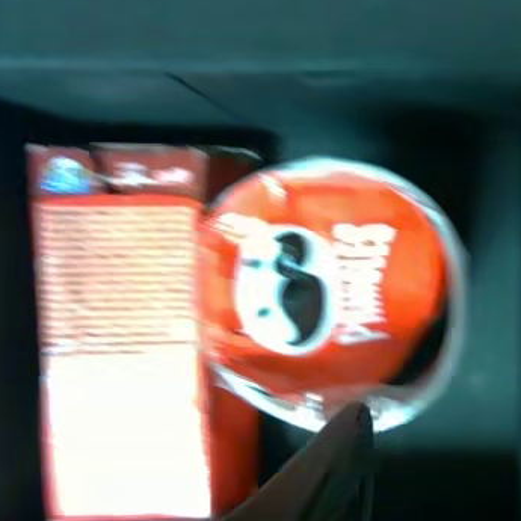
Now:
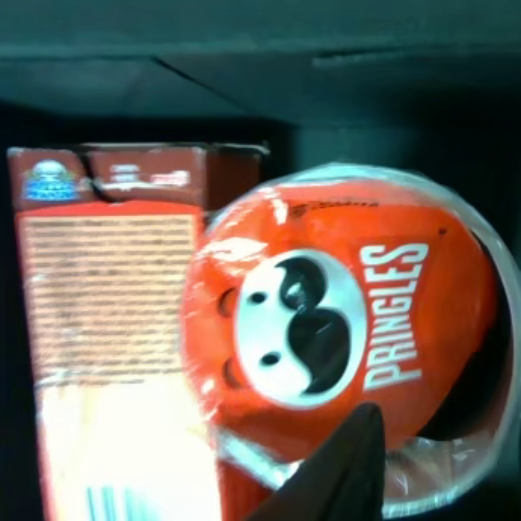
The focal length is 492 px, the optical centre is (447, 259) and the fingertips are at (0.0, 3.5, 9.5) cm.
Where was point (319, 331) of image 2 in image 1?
[303, 293]
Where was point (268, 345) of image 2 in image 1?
[261, 301]
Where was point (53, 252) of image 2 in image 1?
[64, 237]
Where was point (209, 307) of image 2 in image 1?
[214, 269]
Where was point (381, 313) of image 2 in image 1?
[353, 282]
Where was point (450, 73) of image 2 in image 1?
[411, 92]
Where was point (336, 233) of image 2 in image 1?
[318, 214]
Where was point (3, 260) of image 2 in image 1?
[13, 244]
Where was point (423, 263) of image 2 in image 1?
[389, 243]
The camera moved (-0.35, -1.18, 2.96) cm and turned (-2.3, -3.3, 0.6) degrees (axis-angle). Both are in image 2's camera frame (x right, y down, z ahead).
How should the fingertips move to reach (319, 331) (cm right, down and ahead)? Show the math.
Same point in image 1: (303, 293)
Lens distortion: small
Corrected for the turn = (303, 293) rotated by (2.3, 3.3, -0.6) degrees = (334, 274)
Parallax in y = 274 - 331 = -57 px
Pixels from centre = 274 - 259 = 15 px
Depth = (focal length * move down - pixels from centre * move ahead) / parallax = (492 * (-1.18) - 15 * 2.96) / (-57) = (-580.56 - 44.4) / (-57) = -624.96 / (-57) = 11.0 cm
Right of the camera = (x - centre x) * depth / focal length = (319 - 447) * 11.0 / 492 = -2.9 cm
Down from the camera = (y - centre y) * depth / focal length = (331 - 259) * 11.0 / 492 = 1.6 cm
Offset = (right, down, depth) - fingertips = (-2.9, 1.6, 11.0) - (0.0, 3.5, 9.5) = (-2.9, -1.9, 1.5) cm
Would the fingertips close on that exact spot? no
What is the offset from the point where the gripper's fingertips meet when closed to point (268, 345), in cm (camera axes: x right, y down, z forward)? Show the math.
Same point in image 1: (261, 301)
Lens distortion: small
Corrected for the turn = (261, 301) rotated by (2.3, 3.3, -0.6) degrees = (294, 282)
Parallax in y = 282 - 345 = -63 px
Pixels from centre = 282 - 259 = 23 px
Depth = (focal length * move down - pixels from centre * move ahead) / parallax = (492 * (-1.18) - 23 * 2.96) / (-63) = (-580.56 - 68.08) / (-63) = -648.64 / (-63) = 10.3 cm
Right of the camera = (x - centre x) * depth / focal length = (268 - 447) * 10.3 / 492 = -3.7 cm
Down from the camera = (y - centre y) * depth / focal length = (345 - 259) * 10.3 / 492 = 1.8 cm
Offset = (right, down, depth) - fingertips = (-3.7, 1.8, 10.3) - (0.0, 3.5, 9.5) = (-3.7, -1.7, 0.8) cm
Would the fingertips close on that exact spot? maybe
